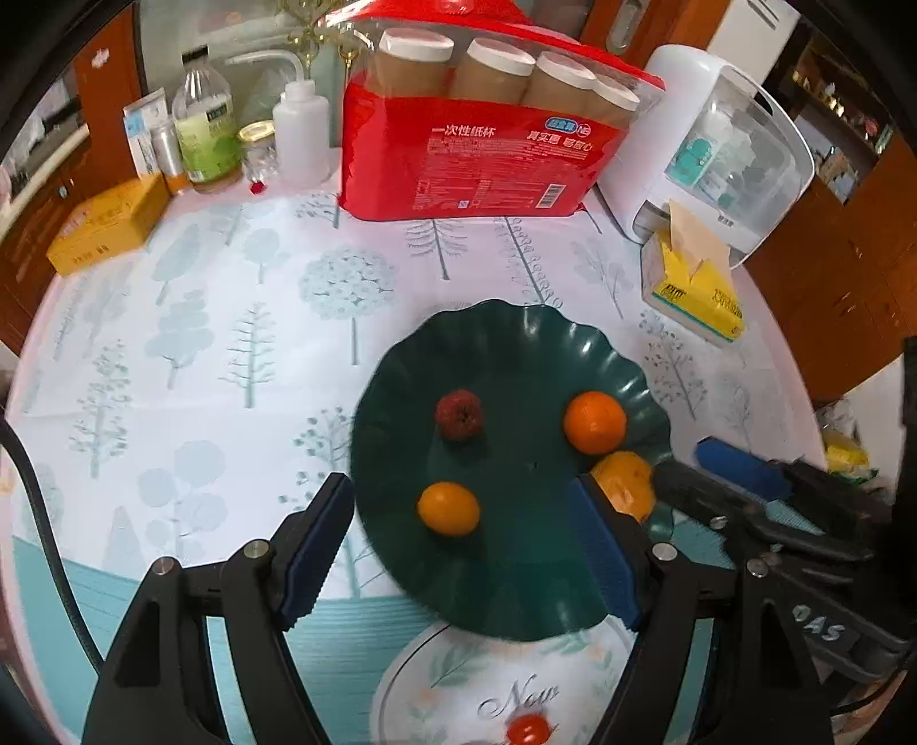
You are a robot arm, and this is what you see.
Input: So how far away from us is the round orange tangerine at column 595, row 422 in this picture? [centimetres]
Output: About 22.2 centimetres from the camera.
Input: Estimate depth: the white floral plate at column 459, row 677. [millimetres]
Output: Close to 169 millimetres.
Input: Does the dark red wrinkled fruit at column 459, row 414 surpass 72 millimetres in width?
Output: no
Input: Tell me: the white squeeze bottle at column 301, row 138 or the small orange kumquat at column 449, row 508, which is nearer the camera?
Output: I'd say the small orange kumquat.
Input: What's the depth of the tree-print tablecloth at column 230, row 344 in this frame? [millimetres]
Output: Approximately 233 millimetres.
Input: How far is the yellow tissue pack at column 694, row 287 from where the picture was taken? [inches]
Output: It's about 11.8 inches away.
